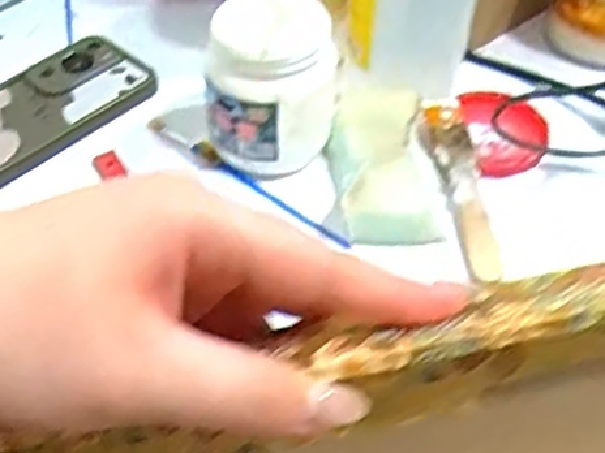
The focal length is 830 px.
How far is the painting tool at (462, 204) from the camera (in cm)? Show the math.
Opposite edges: (433, 106), (492, 280)
Actual size across the line of sight ≈ 10.9 cm
Apparent size = sqrt((492 - 433)^2 + (280 - 106)^2) = 184 px
Depth = focal length * actual size / apparent size = 830 * 10.9 / 184 = 49.2 cm
